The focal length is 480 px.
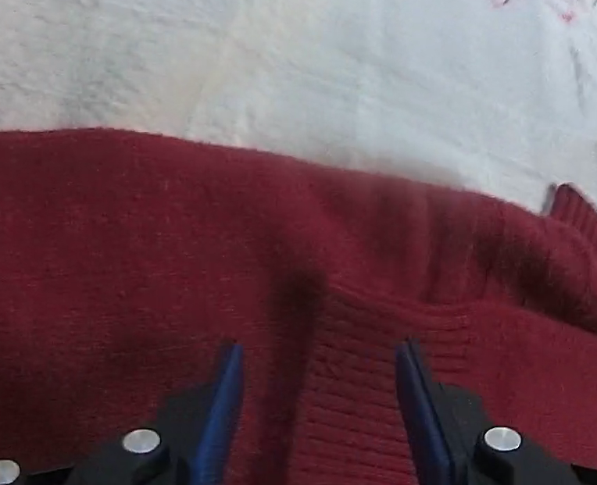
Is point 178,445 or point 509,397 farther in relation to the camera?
point 509,397

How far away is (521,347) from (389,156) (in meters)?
0.106

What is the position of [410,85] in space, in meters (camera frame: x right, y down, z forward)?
(0.057, -0.080, 0.232)

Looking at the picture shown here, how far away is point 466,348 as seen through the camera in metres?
0.185

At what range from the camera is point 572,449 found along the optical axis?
194mm

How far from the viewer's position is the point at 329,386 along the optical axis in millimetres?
161

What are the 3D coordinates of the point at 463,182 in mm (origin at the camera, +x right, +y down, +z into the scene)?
(82, -29, 226)

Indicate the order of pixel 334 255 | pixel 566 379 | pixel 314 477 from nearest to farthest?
pixel 314 477, pixel 334 255, pixel 566 379

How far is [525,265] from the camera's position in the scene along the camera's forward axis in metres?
0.204

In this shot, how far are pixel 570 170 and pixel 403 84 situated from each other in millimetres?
128

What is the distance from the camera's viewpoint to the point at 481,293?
0.197 metres

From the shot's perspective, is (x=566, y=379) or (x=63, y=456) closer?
(x=63, y=456)

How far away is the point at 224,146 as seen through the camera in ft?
0.573

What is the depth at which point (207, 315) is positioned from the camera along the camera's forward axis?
153 millimetres

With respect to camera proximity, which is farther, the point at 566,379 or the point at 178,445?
the point at 566,379

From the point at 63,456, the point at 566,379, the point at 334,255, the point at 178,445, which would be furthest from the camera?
the point at 566,379

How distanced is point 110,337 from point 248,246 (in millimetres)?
56

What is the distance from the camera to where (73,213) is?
0.144 metres

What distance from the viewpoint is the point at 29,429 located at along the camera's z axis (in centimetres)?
12.4

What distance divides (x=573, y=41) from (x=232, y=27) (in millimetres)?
278

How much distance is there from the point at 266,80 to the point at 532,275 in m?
0.150

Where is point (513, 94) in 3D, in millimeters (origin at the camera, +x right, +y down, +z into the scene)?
(131, -90, 263)

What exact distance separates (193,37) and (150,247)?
0.312 feet
